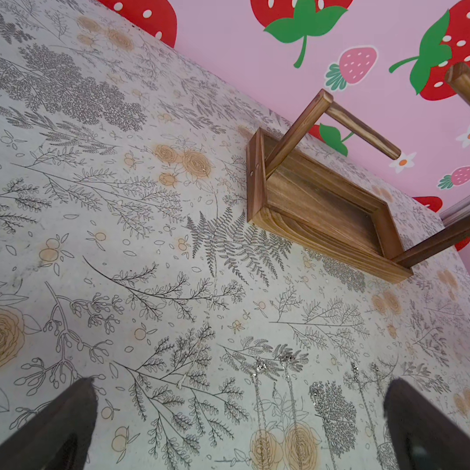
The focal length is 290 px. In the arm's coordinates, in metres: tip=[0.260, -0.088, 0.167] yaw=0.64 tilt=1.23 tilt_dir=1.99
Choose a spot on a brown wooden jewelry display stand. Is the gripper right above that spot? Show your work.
Brown wooden jewelry display stand: at (306, 204)
Spot straight below the gripper: (128, 440)
Offset right in the image ≈ 0.193 m
Offset up in the image ≈ 0.286 m
Image right, in the arm's axes = (cos(yaw), sin(yaw)) = (cos(0.64), sin(0.64)) = (0.802, 0.597)
Image up, in the arm's axes = (-sin(yaw), cos(yaw)) = (-0.597, 0.802)
Move = offset right · image right + offset up · image up = 0.193 · (0.802, 0.597) + 0.286 · (-0.597, 0.802) = (-0.016, 0.345) m
Target = tip + move = (0.260, -0.088) + (-0.016, 0.345) = (0.244, 0.257) m
Length of the move = √((-0.016)² + 0.345²) = 0.345 m
Lined up (within 0.02 m)? 0.345 ≥ 0.02, so no
